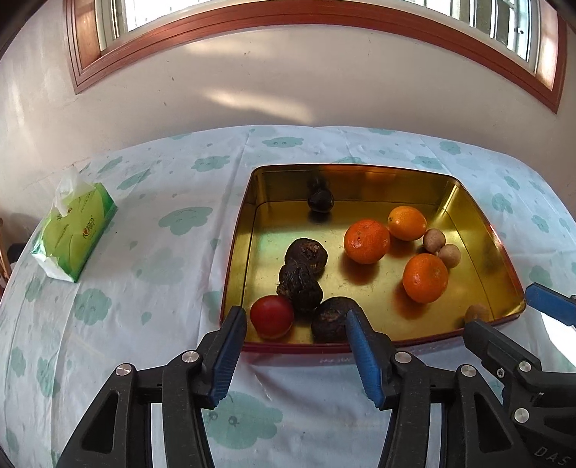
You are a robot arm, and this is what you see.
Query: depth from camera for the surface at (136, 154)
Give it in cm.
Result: 41.2 centimetres
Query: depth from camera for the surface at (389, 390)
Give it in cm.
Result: 5.9 centimetres
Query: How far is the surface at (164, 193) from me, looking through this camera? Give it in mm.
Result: 302 millimetres
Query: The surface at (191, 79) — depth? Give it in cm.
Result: 44.9 centimetres
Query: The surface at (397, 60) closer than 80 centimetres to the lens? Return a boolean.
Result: true
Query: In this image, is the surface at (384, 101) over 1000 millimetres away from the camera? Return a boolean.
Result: false
